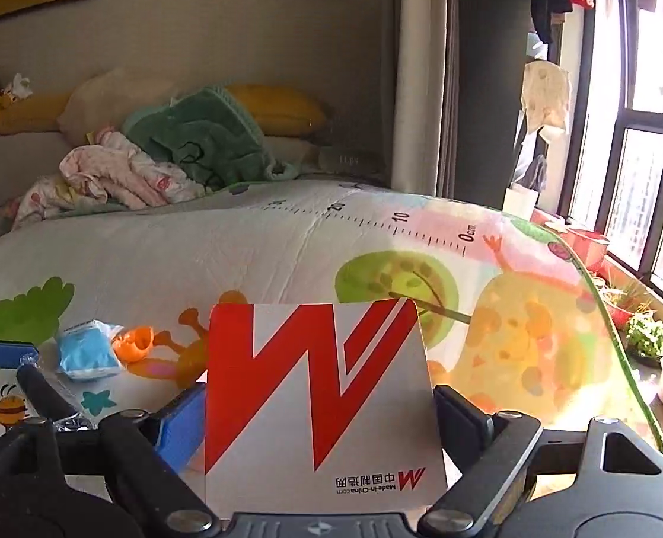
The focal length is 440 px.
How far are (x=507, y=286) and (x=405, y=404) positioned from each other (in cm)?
50.3

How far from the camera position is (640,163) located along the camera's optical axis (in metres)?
2.37

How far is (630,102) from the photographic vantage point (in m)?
2.44

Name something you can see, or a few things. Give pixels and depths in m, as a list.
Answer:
- small orange toy [139,343]: 0.502 m
- blue packet [88,349]: 0.428 m
- stiff red-and-silver printed card [319,397]: 0.125 m

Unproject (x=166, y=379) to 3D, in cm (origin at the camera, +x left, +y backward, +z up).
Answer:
(18.9, -47.2, -12.6)

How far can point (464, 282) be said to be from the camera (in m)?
0.58

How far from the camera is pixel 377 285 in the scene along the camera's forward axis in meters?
0.58

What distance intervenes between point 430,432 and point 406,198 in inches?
25.54

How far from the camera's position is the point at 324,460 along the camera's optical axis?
11.3cm

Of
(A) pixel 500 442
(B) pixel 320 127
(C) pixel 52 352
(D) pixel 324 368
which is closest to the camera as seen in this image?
(A) pixel 500 442

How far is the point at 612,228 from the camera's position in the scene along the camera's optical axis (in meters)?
2.76

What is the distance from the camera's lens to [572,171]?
10.950 ft

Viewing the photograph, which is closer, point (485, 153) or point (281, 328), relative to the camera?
point (281, 328)

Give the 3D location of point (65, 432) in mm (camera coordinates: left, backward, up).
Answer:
(58, -79, -35)

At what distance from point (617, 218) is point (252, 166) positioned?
2.79m

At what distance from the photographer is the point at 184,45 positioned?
1.28 m

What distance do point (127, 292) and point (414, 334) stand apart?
1.766ft

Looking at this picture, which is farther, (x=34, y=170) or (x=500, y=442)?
(x=34, y=170)
